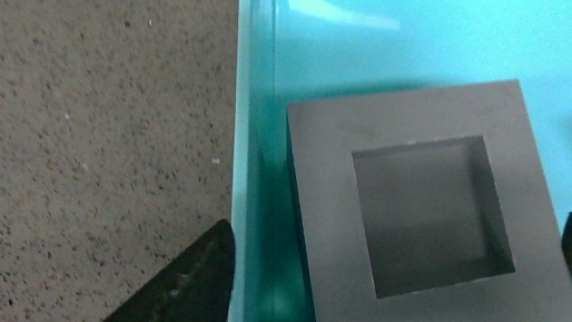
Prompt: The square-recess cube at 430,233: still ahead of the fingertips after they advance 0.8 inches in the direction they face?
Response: yes

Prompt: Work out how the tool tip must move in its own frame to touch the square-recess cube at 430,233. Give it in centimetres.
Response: right by 1.8, down by 3.7, forward by 4.3

